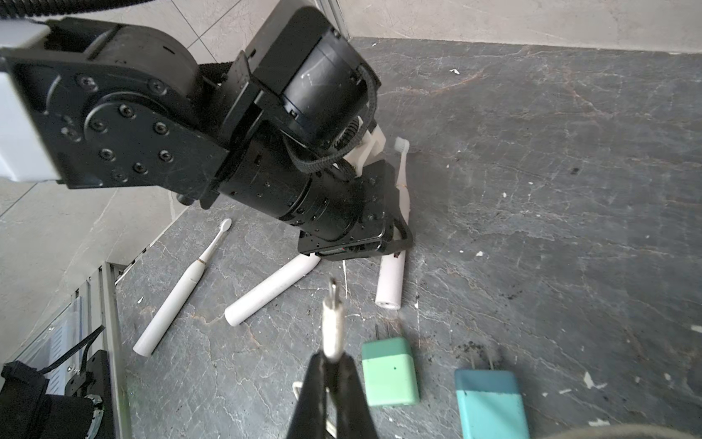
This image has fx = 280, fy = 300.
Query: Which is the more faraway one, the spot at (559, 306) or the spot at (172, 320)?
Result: The spot at (172, 320).
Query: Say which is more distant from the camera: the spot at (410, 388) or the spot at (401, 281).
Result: The spot at (401, 281).
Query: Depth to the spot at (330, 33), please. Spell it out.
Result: Thirteen centimetres.
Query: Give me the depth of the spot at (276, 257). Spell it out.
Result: Thirty-eight centimetres.
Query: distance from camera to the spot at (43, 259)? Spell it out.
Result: Fifty centimetres.
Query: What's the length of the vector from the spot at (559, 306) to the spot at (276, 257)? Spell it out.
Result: Thirty-one centimetres.
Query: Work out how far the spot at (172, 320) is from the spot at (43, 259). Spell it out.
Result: Thirty-five centimetres.
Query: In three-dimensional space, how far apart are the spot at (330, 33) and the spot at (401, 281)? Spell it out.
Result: Twenty-two centimetres.
